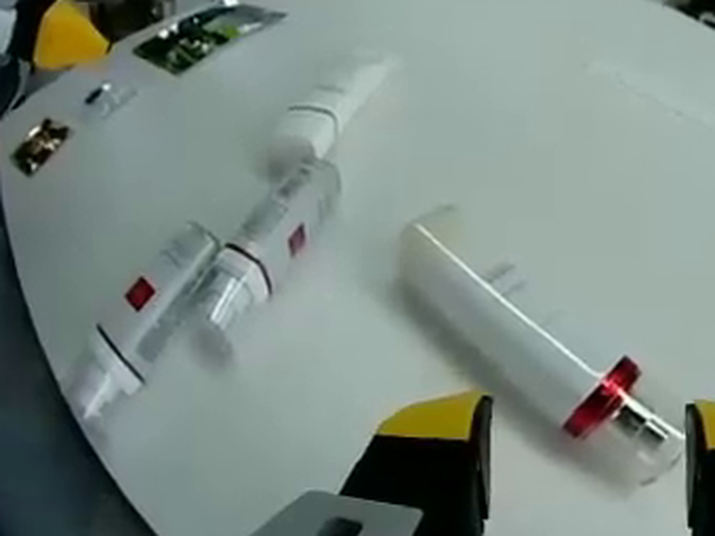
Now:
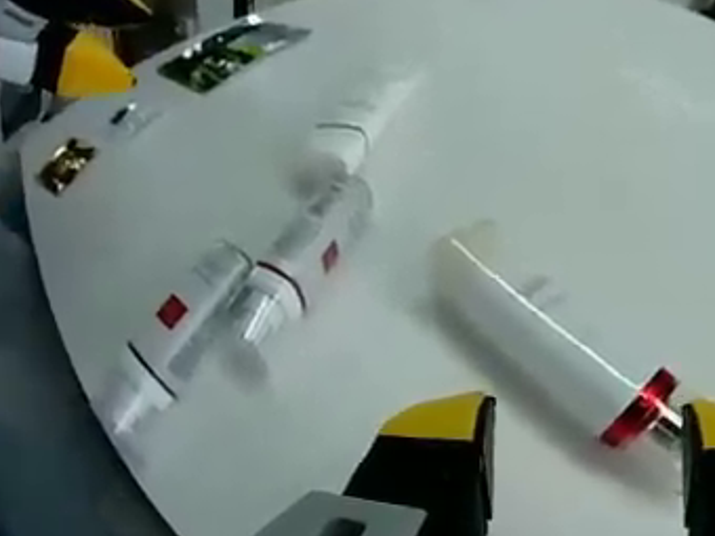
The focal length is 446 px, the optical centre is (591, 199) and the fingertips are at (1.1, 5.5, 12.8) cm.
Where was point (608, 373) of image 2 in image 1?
[571, 361]
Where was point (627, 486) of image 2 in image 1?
[593, 477]
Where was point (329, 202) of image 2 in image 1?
[297, 185]
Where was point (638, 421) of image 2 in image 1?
[600, 410]
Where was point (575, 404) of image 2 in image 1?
[538, 392]
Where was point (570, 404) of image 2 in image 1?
[534, 392]
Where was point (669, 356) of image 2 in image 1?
[633, 346]
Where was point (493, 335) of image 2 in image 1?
[457, 321]
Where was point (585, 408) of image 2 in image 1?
[548, 397]
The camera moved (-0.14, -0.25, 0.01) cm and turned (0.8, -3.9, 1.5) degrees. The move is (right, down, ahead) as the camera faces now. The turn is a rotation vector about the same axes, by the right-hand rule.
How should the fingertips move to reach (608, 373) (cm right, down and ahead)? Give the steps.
In image 1: (571, 361)
Lens distortion: small
With the camera's turn undone = (571, 361) rotated by (-0.8, 3.9, -1.5) degrees = (606, 368)
Parallax in y = 368 − 373 = -5 px, too small to triangulate
Estimated depth ≈ 17.7 cm
Right of the camera ≈ 0.7 cm
Down from the camera ≈ 7.3 cm
Offset = (right, down, depth) − fingertips = (0.7, 7.3, 17.7) − (1.1, 5.5, 12.8) = (-0.4, 1.8, 4.9) cm
Between the fingers? no
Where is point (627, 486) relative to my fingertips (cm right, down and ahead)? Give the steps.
In image 1: (593, 477)
Lens distortion: too large to triangulate
Estimated depth ≈ 17.5 cm
Right of the camera ≈ 1.7 cm
Down from the camera ≈ 13.3 cm
Offset = (right, down, depth) − fingertips = (1.7, 13.3, 17.5) − (1.1, 5.5, 12.8) = (0.6, 7.8, 4.7) cm
Between the fingers? no
